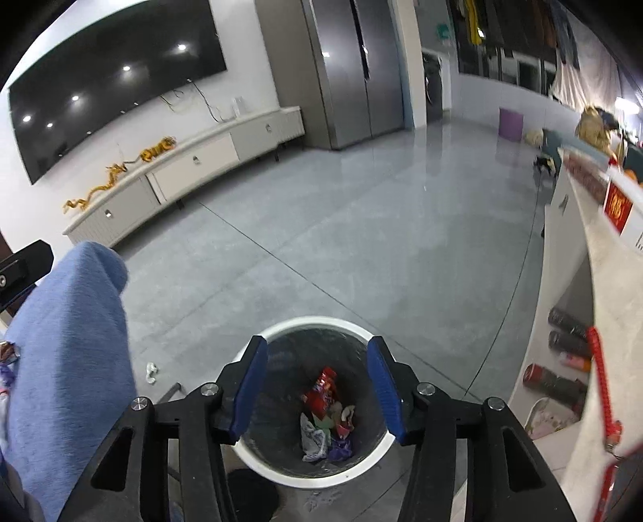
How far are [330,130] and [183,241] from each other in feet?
4.034

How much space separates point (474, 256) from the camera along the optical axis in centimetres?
75.3

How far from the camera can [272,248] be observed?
0.956 meters

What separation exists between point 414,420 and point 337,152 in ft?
6.078

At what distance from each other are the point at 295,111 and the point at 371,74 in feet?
2.264

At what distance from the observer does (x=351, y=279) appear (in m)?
0.778

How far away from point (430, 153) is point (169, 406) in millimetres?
1909

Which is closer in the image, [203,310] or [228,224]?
[203,310]

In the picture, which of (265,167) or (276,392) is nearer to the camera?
(276,392)

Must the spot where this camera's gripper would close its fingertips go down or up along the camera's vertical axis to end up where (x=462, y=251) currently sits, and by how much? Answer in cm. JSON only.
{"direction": "up", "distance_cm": 14.0}

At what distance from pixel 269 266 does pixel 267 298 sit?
15.2cm

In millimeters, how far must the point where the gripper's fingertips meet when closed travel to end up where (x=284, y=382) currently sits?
338

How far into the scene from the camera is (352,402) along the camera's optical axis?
0.443 m

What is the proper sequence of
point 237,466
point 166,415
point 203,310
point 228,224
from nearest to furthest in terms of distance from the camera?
point 166,415, point 237,466, point 203,310, point 228,224

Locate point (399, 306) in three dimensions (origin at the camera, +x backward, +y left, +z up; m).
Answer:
(-0.675, -0.234, -0.075)

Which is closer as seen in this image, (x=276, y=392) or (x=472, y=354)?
(x=276, y=392)

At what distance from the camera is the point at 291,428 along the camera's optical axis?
1.333ft

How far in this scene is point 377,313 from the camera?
674 mm

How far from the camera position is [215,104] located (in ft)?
4.449

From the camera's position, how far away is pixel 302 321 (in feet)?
1.240

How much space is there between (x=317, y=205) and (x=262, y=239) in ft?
1.023

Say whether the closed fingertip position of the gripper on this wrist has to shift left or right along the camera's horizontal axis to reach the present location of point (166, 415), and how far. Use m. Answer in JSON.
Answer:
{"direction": "left", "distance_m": 0.055}

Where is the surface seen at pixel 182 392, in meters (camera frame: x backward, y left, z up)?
(-0.582, 0.389, -0.324)

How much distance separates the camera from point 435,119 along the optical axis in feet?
7.400

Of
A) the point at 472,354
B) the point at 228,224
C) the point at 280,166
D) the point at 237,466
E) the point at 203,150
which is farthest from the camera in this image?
the point at 280,166

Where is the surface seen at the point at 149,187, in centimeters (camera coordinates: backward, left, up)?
(-115.5, 100.6, 55.5)

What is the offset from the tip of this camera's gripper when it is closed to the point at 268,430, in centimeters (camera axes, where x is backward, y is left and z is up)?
(-21.6, 8.1, -20.9)
